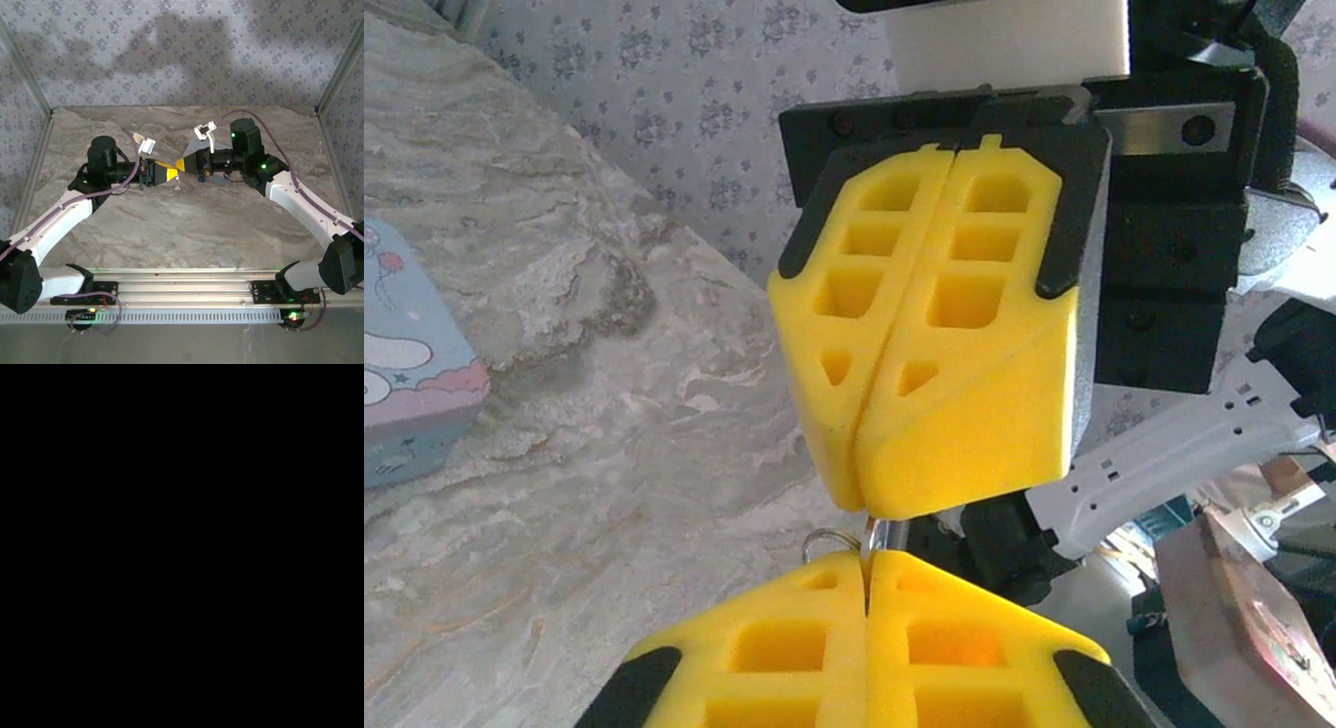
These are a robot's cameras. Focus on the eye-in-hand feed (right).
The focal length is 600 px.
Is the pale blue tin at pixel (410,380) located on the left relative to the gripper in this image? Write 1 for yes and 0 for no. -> 1
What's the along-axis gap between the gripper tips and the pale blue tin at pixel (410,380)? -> 7.1 inches from the fingertips.
